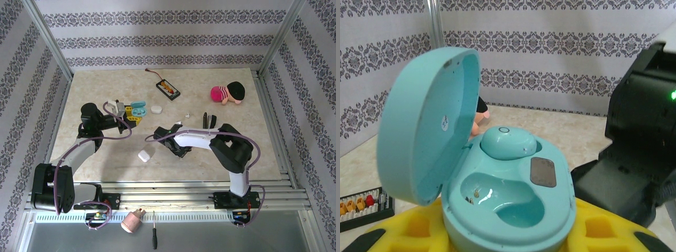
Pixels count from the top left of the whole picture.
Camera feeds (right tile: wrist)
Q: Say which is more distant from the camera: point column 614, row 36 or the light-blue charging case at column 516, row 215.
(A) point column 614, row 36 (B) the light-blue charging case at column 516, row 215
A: (A) point column 614, row 36
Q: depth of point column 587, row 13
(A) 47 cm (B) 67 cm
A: (B) 67 cm
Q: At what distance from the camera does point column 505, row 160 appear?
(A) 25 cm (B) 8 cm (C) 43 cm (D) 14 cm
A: (B) 8 cm
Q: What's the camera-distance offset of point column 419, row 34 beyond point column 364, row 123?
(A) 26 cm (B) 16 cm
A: (B) 16 cm
